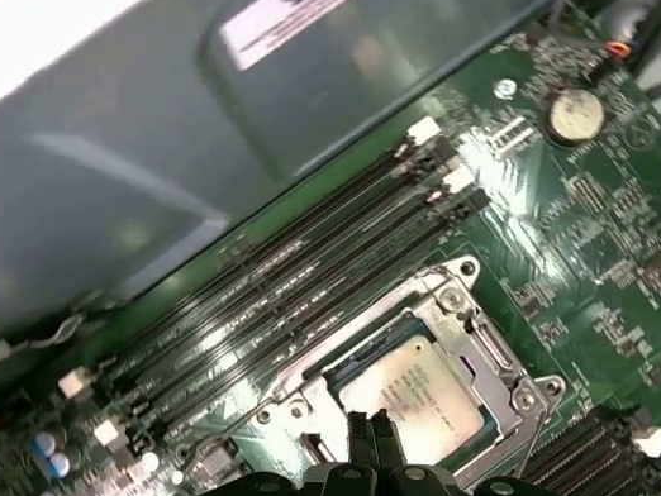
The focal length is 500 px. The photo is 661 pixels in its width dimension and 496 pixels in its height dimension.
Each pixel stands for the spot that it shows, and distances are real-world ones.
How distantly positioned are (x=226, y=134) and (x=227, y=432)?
12.4cm

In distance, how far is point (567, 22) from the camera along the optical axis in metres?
0.20

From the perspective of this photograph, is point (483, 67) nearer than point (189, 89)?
No

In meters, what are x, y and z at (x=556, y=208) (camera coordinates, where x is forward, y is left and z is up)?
(0.192, -0.088, 0.015)

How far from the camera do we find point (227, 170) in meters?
0.13

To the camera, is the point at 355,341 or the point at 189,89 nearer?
the point at 189,89

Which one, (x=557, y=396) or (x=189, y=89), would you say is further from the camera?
(x=557, y=396)

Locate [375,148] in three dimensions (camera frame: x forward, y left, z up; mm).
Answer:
(191, -17, 38)

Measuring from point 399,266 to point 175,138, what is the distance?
0.368 ft

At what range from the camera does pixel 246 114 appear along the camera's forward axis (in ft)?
0.35

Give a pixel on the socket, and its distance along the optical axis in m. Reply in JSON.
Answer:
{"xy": [513, 391], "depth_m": 0.183}

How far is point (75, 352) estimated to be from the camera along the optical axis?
0.626 feet

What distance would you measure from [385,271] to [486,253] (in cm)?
4.0

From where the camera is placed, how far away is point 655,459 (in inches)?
6.77

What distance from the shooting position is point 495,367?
183 mm

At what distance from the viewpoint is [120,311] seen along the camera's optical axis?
19.1cm

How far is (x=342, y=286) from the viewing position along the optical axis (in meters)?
0.19

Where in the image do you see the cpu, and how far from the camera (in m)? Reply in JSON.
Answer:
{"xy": [414, 391], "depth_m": 0.181}

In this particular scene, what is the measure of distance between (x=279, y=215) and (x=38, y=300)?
84 mm
